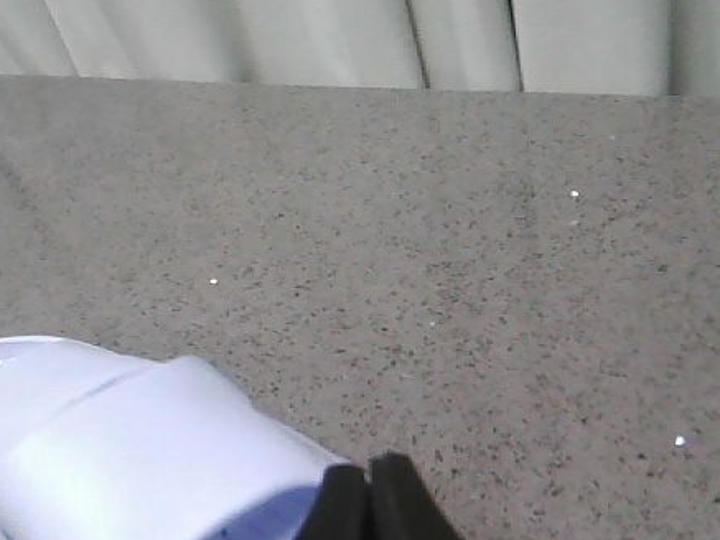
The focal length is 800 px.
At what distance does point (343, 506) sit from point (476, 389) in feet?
0.888

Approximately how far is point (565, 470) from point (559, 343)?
7.1 cm

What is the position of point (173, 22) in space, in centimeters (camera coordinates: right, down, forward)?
(-15.3, -20.4, 68.0)

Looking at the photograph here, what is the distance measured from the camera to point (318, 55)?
0.634 metres

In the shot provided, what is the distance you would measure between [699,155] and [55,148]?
49.2 cm

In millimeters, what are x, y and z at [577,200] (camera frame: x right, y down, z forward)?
(122, -39, 451)

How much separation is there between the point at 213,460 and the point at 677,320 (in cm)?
22.5

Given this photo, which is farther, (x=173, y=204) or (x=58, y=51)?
(x=58, y=51)

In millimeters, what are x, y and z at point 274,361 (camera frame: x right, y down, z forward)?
(-43, 46, 406)

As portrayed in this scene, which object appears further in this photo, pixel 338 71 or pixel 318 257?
pixel 338 71

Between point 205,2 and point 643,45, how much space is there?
343mm

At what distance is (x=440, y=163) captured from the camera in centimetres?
51.4

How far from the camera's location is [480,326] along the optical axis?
39.1cm

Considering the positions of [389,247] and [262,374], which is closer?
[262,374]

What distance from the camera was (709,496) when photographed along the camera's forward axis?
0.962 feet

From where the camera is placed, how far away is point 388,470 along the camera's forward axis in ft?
0.353

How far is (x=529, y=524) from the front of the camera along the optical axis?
301 millimetres

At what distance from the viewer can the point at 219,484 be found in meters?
0.238

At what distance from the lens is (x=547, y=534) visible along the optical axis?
296 mm

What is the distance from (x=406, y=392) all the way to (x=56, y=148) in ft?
1.425

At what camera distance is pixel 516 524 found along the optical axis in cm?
30.2

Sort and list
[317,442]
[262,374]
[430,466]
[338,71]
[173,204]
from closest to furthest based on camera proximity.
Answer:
[430,466]
[317,442]
[262,374]
[173,204]
[338,71]

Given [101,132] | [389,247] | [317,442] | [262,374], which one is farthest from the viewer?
[101,132]
